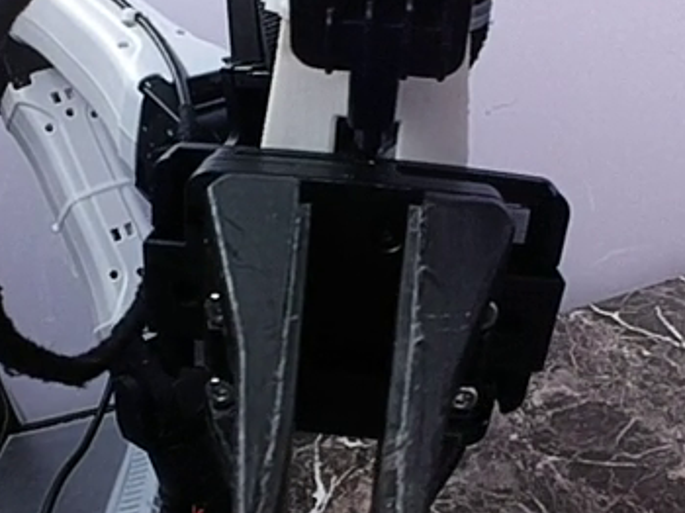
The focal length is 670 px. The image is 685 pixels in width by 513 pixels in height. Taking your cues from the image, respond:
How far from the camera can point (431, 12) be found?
11.9cm

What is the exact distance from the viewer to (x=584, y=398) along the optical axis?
50.8 centimetres

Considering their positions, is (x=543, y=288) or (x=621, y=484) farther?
(x=621, y=484)

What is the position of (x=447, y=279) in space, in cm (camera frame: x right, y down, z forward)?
(1.9, 0.4, 12.2)

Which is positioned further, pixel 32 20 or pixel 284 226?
pixel 32 20

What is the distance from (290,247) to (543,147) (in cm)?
61.2

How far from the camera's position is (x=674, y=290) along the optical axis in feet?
2.135

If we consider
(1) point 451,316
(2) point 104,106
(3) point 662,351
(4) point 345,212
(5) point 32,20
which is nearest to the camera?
(1) point 451,316

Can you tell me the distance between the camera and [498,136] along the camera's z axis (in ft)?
2.208

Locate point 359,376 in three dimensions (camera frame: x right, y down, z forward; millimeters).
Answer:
(4, 29, 163)

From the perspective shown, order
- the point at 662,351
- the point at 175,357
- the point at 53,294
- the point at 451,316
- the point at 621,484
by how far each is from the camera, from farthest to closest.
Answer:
the point at 53,294 → the point at 662,351 → the point at 621,484 → the point at 175,357 → the point at 451,316

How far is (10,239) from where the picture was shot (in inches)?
24.60

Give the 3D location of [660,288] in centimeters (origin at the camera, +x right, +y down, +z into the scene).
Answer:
(34.1, 3.1, 66.6)

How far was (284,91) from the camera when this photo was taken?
6.21 inches

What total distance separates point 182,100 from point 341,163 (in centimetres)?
16.4

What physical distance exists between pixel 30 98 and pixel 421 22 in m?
0.369

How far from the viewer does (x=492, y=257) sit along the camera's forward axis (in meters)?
0.129

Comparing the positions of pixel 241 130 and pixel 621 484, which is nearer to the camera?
pixel 241 130

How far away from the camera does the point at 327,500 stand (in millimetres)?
455

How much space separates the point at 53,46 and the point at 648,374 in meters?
0.503

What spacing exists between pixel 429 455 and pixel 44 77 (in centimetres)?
40.0

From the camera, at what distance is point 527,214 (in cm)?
15.9
